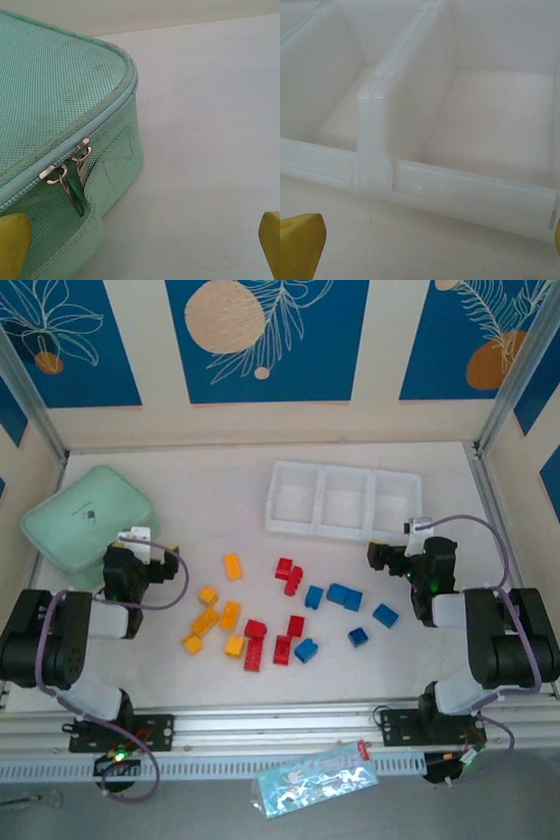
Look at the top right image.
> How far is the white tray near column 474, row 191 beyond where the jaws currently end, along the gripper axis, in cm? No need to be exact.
approximately 3 centimeters
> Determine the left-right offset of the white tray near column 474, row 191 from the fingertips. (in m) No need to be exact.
0.02 meters to the right
